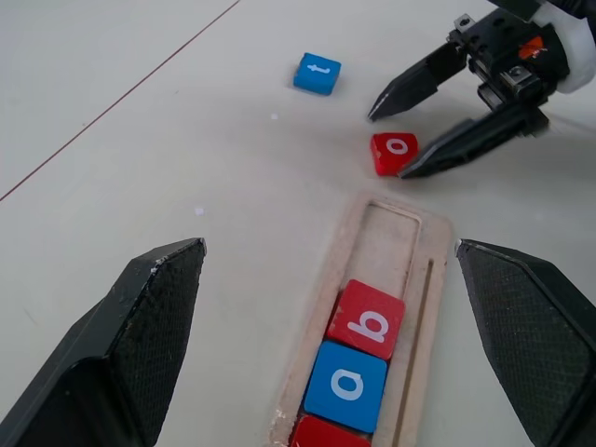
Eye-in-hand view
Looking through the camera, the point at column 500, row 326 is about 81 millimetres away.
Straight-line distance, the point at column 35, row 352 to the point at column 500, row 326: 179 millimetres.
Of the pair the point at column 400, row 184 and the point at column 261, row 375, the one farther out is the point at column 400, row 184.
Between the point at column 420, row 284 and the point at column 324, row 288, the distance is 51 millimetres.
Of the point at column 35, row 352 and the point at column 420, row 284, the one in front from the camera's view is the point at column 35, row 352.
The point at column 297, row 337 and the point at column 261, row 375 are 24 millimetres apart.
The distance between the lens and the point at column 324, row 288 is 186 millimetres.
